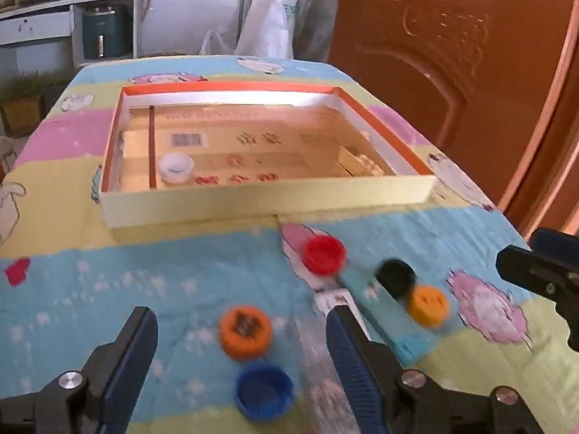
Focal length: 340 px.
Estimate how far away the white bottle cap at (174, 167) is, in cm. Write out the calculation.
Real span ≈ 3.0 cm
Opposite edges: (159, 167), (194, 167)
Span in pixels = 194 - 159 = 35 px
Distance = focal length × real span / span in pixels = 340 × 3.0 / 35 = 29.1 cm
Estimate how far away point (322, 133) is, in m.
0.381
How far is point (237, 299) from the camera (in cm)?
20.8
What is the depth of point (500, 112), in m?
0.502
